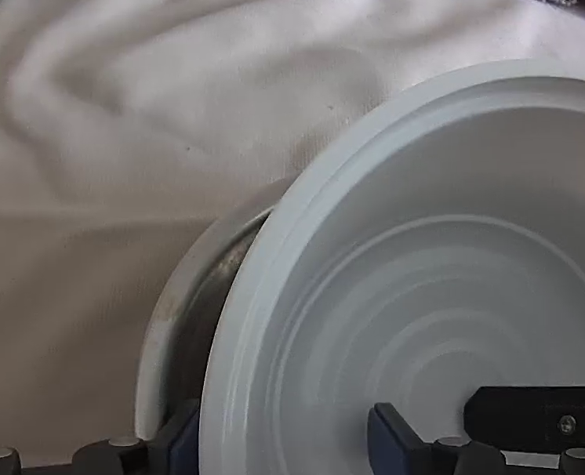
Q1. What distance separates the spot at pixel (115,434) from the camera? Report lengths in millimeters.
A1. Around 219mm.

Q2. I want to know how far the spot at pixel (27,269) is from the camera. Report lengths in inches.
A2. Around 9.8in.

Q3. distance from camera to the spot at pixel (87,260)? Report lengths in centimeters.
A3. Around 25.4cm.

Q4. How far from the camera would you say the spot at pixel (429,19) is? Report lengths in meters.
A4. Around 0.383m.

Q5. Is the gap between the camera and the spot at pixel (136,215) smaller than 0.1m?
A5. No.

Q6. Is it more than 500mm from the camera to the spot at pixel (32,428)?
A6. No.

